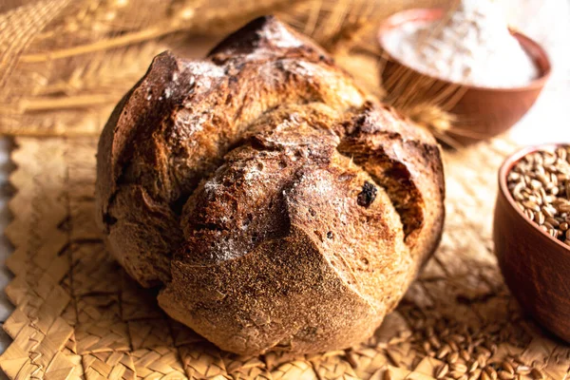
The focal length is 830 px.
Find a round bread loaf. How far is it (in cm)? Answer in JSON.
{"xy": [268, 194], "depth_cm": 45.5}
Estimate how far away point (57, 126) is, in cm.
62.5
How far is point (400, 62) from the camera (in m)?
0.65
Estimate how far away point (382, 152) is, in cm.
48.1
